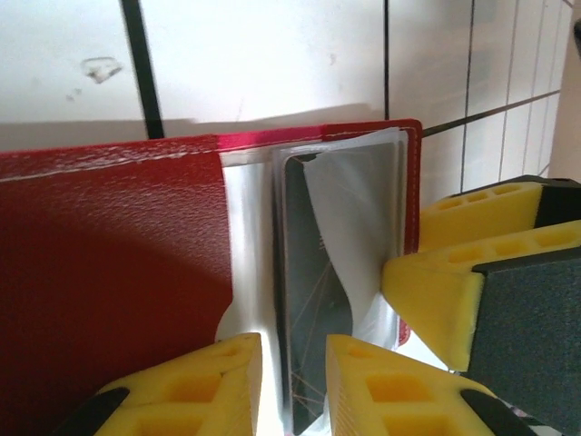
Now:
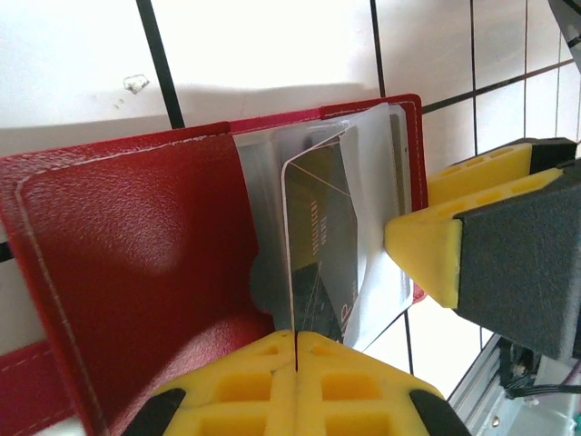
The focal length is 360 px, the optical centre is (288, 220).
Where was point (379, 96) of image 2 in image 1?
[382, 119]
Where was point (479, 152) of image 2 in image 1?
[463, 180]
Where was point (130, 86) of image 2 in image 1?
[92, 72]
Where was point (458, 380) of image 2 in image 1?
hidden
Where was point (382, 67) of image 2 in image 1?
[389, 86]
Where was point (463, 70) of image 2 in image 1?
[458, 95]
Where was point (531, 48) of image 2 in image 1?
[514, 78]
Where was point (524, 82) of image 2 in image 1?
[505, 113]
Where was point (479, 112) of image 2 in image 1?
[467, 140]
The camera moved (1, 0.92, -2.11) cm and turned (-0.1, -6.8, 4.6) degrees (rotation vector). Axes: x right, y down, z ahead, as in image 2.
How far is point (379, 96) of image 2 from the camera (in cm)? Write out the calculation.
Same point in image 1: (382, 119)
Lens distortion: small
Corrected for the turn = (382, 119) rotated by (0.1, 6.8, -4.6) degrees = (420, 105)
Disparity in x = 420 - 379 = 41 px
Pixels from centre = 420 - 288 = 132 px
Depth = (focal length * move right - pixels from centre * move ahead) / disparity = (360 * 1 - 132 * (-2.11)) / 41 = (360 - (-278.52)) / 41 = 638.52 / 41 = 15.6 cm
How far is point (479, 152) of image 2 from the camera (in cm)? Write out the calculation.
Same point in image 1: (463, 180)
Lens distortion: small
Corrected for the turn = (463, 180) rotated by (0.1, 6.8, -4.6) degrees = (515, 160)
Disparity in x = 515 - 479 = 36 px
Pixels from centre = 515 - 288 = 227 px
Depth = (focal length * move right - pixels from centre * move ahead) / disparity = (360 * 1 - 227 * (-2.11)) / 36 = (360 - (-478.97)) / 36 = 838.97 / 36 = 23.3 cm
